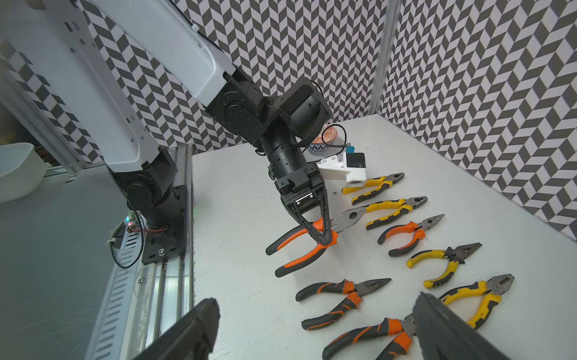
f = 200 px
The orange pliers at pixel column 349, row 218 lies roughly 24.7 centimeters from the fingertips.
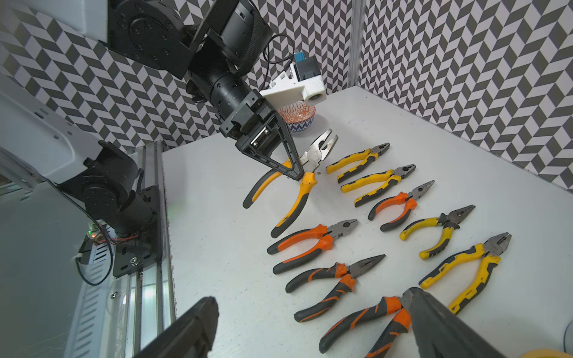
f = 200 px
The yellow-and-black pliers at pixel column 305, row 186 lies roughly 16.5 centimeters from the fingertips.
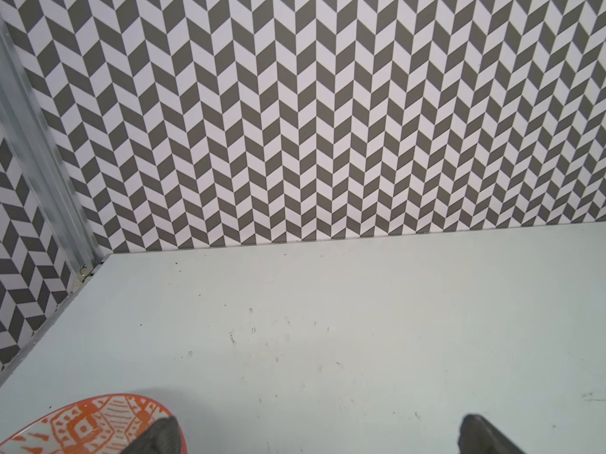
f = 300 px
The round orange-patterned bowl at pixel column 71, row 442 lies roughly 21.5 centimeters from the fingertips.
